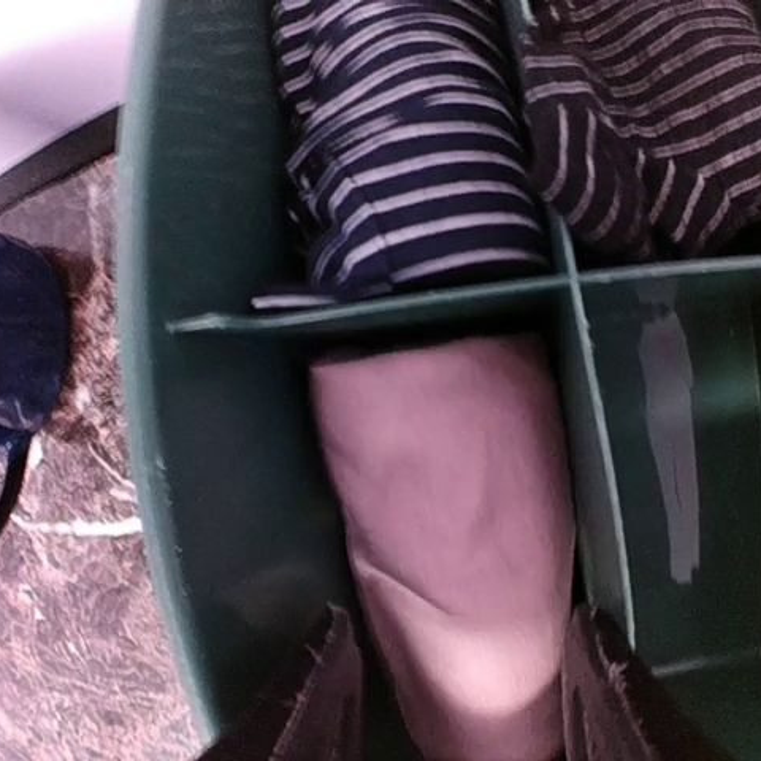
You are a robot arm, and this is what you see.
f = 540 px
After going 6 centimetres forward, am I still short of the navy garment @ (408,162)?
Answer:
No.
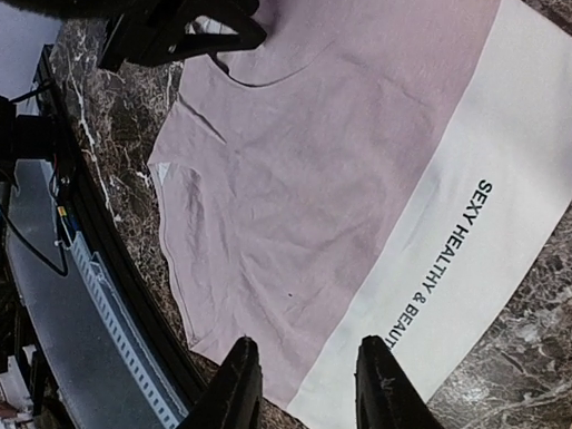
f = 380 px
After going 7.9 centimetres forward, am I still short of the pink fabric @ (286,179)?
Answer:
Yes.
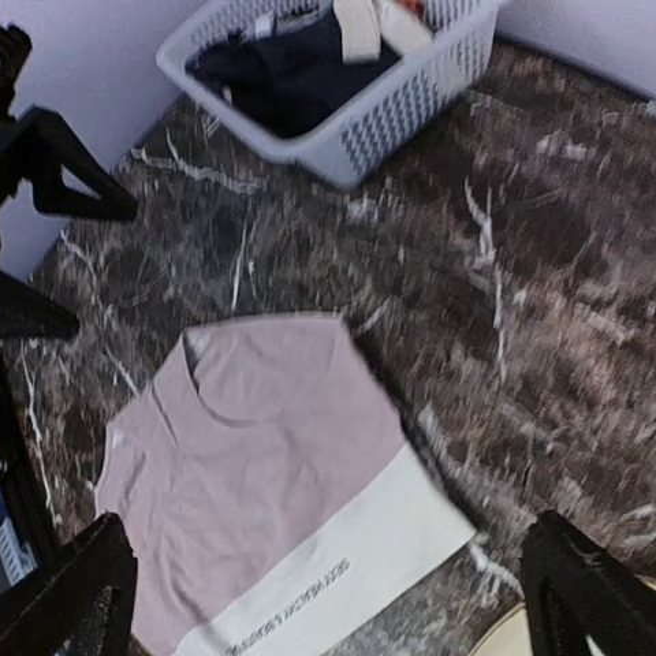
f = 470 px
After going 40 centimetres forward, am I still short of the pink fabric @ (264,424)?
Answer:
No.
